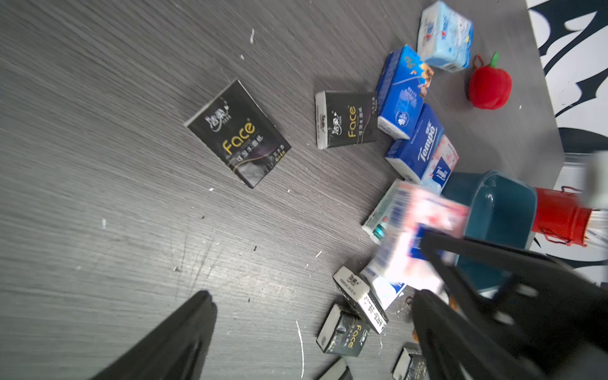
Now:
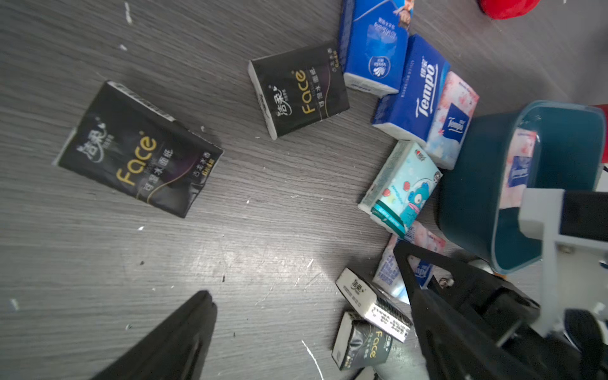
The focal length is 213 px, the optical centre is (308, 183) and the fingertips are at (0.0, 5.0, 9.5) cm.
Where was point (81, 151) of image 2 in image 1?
[207, 121]
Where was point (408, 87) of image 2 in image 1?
[416, 137]
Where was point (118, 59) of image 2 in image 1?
[236, 64]
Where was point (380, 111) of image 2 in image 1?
[392, 149]
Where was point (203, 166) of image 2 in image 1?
[278, 154]
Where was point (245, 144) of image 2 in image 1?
[298, 147]
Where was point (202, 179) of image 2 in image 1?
[274, 163]
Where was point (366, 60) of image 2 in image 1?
[395, 112]
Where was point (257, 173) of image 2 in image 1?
[301, 170]
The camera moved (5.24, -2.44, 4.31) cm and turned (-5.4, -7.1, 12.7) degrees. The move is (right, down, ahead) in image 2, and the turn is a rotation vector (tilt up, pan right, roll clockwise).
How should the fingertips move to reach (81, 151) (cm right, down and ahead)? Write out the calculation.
Match in image 1: (207, 121)
Lens distortion: small
Corrected for the turn = (207, 121) rotated by (5.4, 7.1, -12.7) degrees = (223, 123)
Parallax in x = 223 - 81 = 142 px
Pixels from centre = 223 - 308 = -85 px
Depth = (focal length · move right - pixels from centre · move ahead) / parallax = (213 · 5.24 - (-85) · 4.31) / 142 = (1116.12 - (-366.35)) / 142 = 1482.47 / 142 = 10.4 cm
Right of the camera = (x - centre x) · depth / focal length = (81 - 308) · 10.4 / 213 = -11.1 cm
Down from the camera = (y - centre y) · depth / focal length = (151 - 183) · 10.4 / 213 = -1.6 cm
From the fingertips = (right, down, depth) - fingertips = (-11.1, -1.6, 10.4) - (0.0, 5.0, 9.5) = (-11.1, -6.6, 0.9) cm
Would the fingertips close on that exact spot? no
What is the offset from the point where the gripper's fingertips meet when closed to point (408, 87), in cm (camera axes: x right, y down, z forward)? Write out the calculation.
Match in image 1: (416, 137)
Lens distortion: small
Corrected for the turn = (416, 137) rotated by (5.4, 7.1, -12.7) degrees = (439, 83)
Parallax in x = 439 - 408 = 31 px
Pixels from centre = 439 - 308 = 131 px
Depth = (focal length · move right - pixels from centre · move ahead) / parallax = (213 · 5.24 - 131 · 4.31) / 31 = (1116.12 - 564.61) / 31 = 551.51 / 31 = 17.8 cm
Right of the camera ≈ 8.4 cm
Down from the camera ≈ -7.6 cm
From the fingertips = (right, down, depth) - fingertips = (8.4, -7.6, 17.8) - (0.0, 5.0, 9.5) = (8.4, -12.6, 8.3) cm
Would the fingertips close on that exact spot? no
